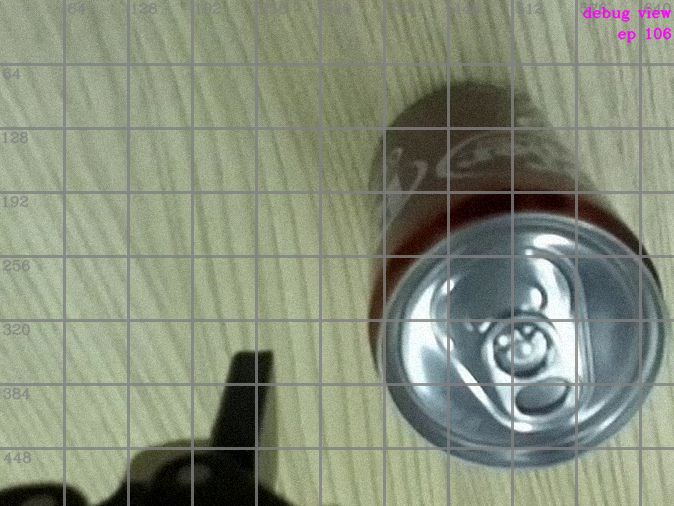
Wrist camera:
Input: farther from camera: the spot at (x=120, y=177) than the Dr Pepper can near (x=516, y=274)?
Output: yes
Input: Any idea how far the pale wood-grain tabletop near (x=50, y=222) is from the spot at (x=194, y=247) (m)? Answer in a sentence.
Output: From the pale wood-grain tabletop near (x=50, y=222) to the spot at (x=194, y=247) it is 0.044 m.
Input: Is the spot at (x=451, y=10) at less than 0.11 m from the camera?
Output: no
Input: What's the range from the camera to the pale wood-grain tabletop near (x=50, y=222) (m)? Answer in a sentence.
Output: The distance between the lens and the pale wood-grain tabletop near (x=50, y=222) is 0.269 m.
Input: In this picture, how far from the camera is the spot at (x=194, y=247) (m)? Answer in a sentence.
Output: The camera's distance to the spot at (x=194, y=247) comes out to 0.270 m.
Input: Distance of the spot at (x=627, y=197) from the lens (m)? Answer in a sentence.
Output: The camera sees the spot at (x=627, y=197) at a depth of 0.260 m.
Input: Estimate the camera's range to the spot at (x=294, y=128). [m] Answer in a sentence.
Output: The distance from the camera to the spot at (x=294, y=128) is 0.255 m.
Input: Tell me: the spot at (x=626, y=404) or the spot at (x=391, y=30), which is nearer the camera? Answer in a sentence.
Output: Between the spot at (x=391, y=30) and the spot at (x=626, y=404), the nearer to the camera turns out to be the spot at (x=626, y=404).
